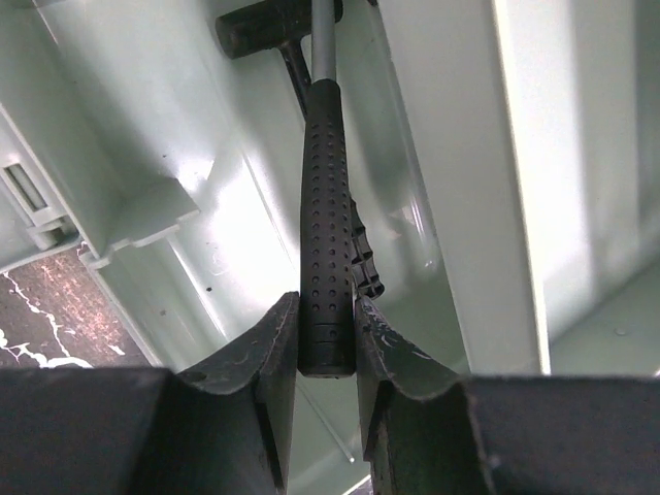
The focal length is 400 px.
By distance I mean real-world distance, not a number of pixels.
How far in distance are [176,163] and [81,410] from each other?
0.720 ft

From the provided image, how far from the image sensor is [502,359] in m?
0.154

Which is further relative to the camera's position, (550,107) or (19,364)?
(19,364)

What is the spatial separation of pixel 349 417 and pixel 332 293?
13.1 cm

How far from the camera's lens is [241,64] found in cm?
23.0

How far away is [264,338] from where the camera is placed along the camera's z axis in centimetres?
9.7

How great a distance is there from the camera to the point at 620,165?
0.194 meters

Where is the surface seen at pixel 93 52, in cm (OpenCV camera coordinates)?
(-12.0, -10.0, 20.0)

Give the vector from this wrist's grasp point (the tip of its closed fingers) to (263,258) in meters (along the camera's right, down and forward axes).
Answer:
(-0.043, -0.015, 0.118)

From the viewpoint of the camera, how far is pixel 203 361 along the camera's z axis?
8.5 centimetres

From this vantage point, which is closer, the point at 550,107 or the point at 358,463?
the point at 550,107

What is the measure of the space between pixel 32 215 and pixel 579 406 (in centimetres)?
14.3

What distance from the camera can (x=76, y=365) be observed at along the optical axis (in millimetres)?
238

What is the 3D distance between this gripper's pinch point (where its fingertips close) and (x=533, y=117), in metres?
0.109

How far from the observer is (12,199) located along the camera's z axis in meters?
0.121

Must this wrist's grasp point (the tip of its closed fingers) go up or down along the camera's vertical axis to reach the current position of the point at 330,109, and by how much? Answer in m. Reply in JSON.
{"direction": "up", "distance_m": 0.075}

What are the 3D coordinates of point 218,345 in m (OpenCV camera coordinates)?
(-0.078, 0.065, 0.275)

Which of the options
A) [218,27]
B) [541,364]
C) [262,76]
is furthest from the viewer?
[262,76]

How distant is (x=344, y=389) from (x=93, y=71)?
226 mm

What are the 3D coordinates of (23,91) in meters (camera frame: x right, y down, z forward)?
(-0.094, -0.049, 0.122)

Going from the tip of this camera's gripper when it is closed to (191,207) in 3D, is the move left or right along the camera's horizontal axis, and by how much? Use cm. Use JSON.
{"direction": "left", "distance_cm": 5.1}

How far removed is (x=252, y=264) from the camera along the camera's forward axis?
26.6 cm

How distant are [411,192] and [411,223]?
0.024 metres

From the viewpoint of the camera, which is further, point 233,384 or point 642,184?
point 642,184

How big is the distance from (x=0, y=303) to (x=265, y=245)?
0.148m

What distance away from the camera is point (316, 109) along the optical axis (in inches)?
6.19

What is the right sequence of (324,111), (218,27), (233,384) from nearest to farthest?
(233,384), (324,111), (218,27)
